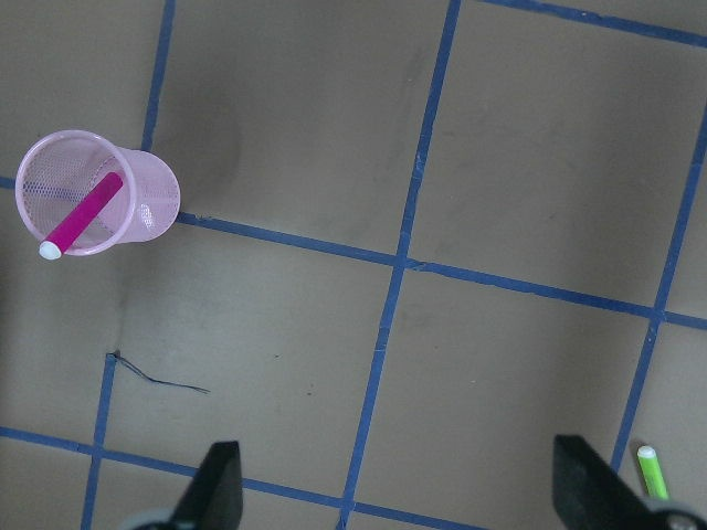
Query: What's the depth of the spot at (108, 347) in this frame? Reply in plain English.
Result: Seen from the camera, the spot at (108, 347) lies at a depth of 19.0 in.
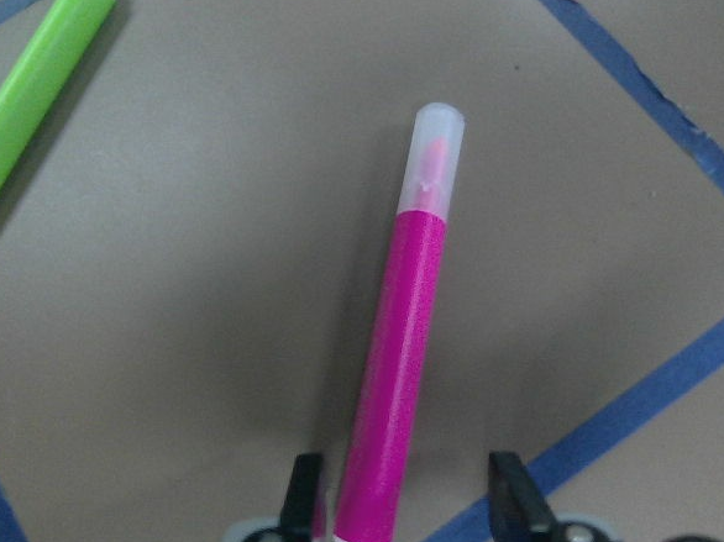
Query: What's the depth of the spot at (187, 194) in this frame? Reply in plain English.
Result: Seen from the camera, the spot at (187, 194) lies at a depth of 7.5 in.
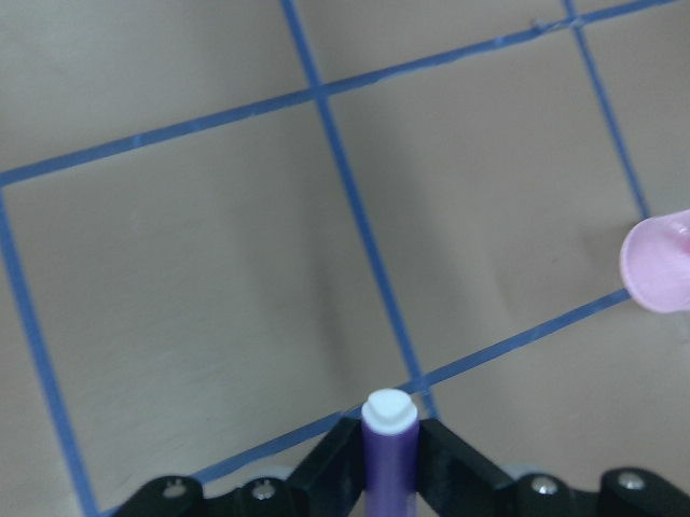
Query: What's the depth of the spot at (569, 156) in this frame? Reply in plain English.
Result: Seen from the camera, the spot at (569, 156) lies at a depth of 17.0 in.
